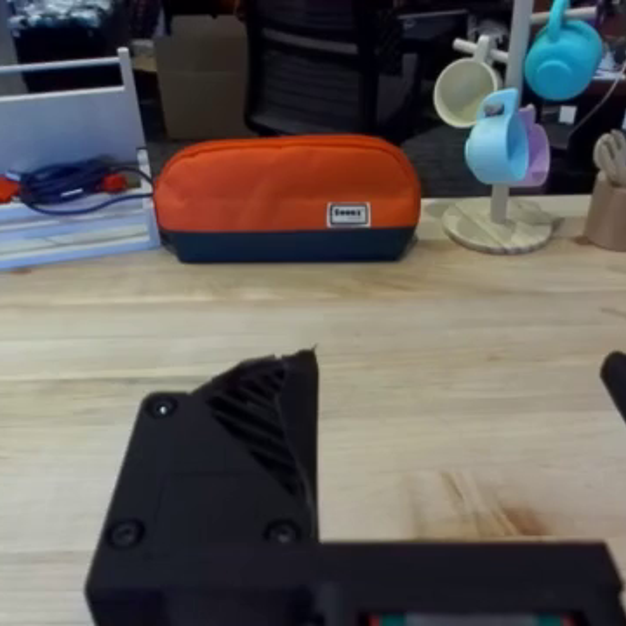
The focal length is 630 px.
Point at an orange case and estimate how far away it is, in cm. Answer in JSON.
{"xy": [251, 193], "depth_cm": 53.7}
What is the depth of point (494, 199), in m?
0.589
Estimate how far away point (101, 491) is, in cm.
36.7
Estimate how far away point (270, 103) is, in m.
2.038
